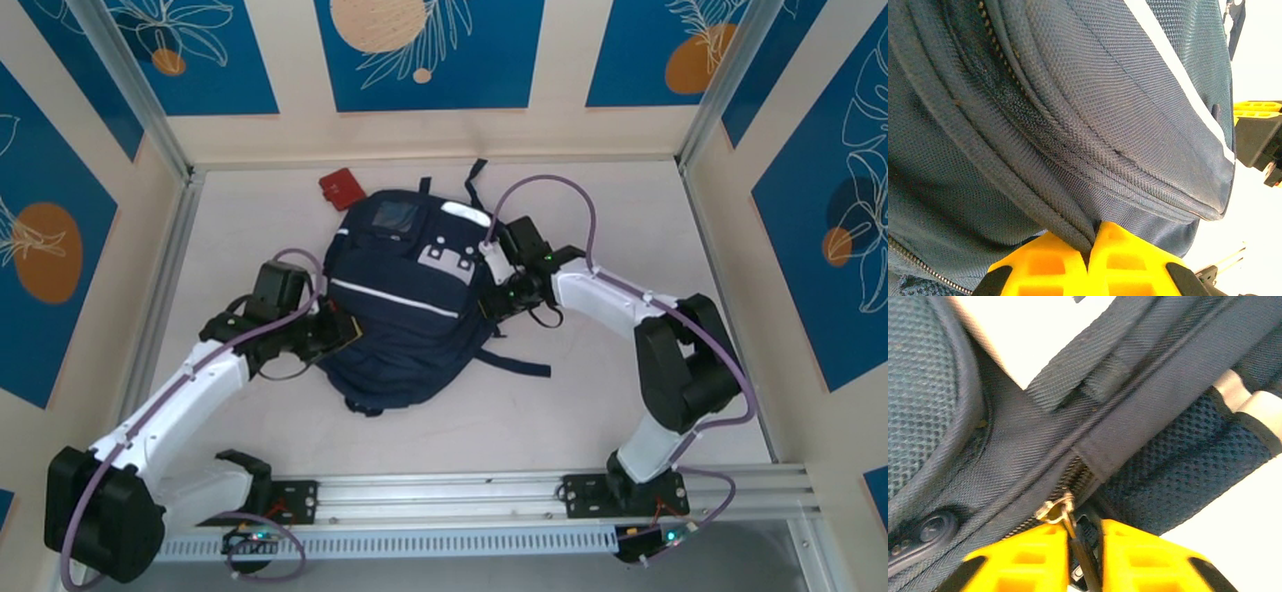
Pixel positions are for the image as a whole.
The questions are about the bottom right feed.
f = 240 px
1. Work out where to send the fingers, relative to themselves, to reach the backpack located at (1011, 444). [m]
Left 0.027 meters, up 0.034 meters, forward 0.007 meters
